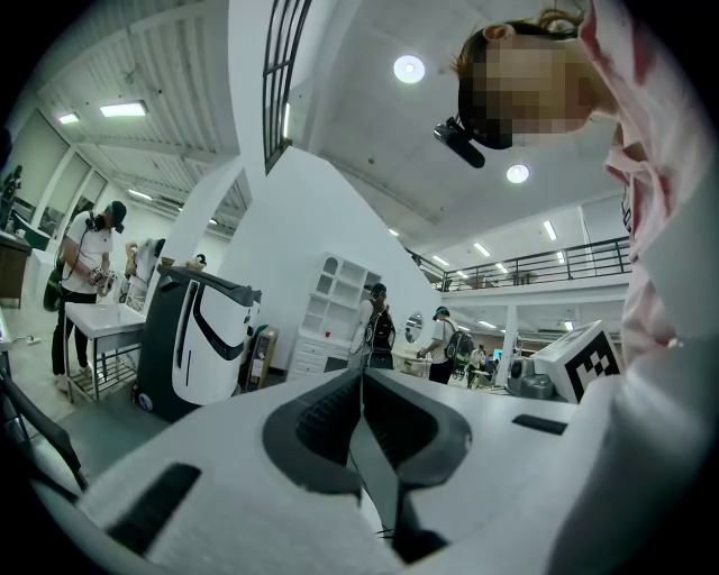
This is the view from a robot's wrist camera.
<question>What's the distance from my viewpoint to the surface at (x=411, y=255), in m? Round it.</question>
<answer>The depth is 5.42 metres.</answer>
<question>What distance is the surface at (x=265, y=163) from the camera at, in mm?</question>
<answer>It's 2294 millimetres away.</answer>
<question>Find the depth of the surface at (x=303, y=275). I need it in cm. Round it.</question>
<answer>The camera is 233 centimetres from the surface at (x=303, y=275).</answer>
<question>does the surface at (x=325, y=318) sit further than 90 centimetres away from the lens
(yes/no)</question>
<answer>Yes.</answer>
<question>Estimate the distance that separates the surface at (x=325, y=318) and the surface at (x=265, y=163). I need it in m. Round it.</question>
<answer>I get 2.77 metres.</answer>
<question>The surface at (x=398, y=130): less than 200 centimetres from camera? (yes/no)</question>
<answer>No.</answer>
